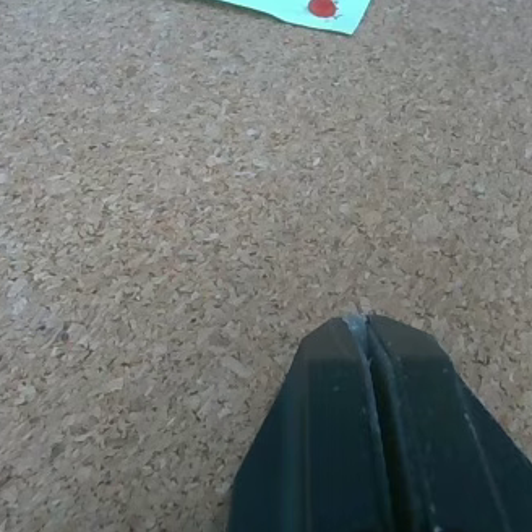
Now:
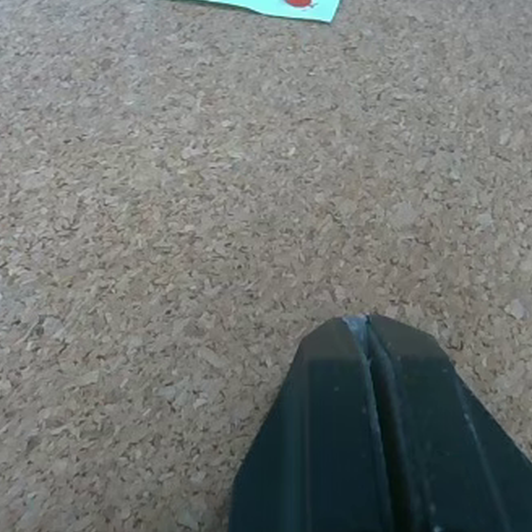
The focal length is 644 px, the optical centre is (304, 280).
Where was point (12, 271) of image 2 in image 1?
[37, 276]
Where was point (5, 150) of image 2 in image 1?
[31, 154]
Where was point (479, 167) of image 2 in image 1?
[504, 181]
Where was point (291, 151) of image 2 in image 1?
[315, 161]
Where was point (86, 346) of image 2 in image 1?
[111, 353]
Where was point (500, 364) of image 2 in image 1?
[527, 379]
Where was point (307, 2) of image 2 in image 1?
[331, 13]
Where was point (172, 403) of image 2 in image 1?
[197, 412]
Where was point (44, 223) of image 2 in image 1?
[69, 228]
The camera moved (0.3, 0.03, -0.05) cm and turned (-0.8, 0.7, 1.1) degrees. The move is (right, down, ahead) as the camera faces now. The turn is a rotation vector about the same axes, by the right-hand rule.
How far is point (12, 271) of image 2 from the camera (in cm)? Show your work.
Same point in image 1: (37, 276)
Lens distortion: small
Without the rotation = (37, 276) rotated by (0.8, -0.7, -1.1) degrees = (28, 272)
Parallax in x = 28 - 12 = 16 px
Pixels from centre = 28 - 304 = -276 px
Depth = (focal length · move right - pixels from centre · move ahead) / parallax = (644 · 0.3 - (-276) · (-0.05)) / 16 = (193.2 - 13.8) / 16 = 179.4 / 16 = 11.2 cm
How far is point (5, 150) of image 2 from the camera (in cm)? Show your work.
Same point in image 1: (31, 154)
Lens distortion: small
Without the rotation = (31, 154) rotated by (0.8, -0.7, -1.1) degrees = (18, 149)
Parallax in x = 18 - 5 = 13 px
Pixels from centre = 18 - 304 = -286 px
Depth = (focal length · move right - pixels from centre · move ahead) / parallax = (644 · 0.3 - (-286) · (-0.05)) / 13 = (193.2 - 14.3) / 13 = 178.9 / 13 = 13.8 cm
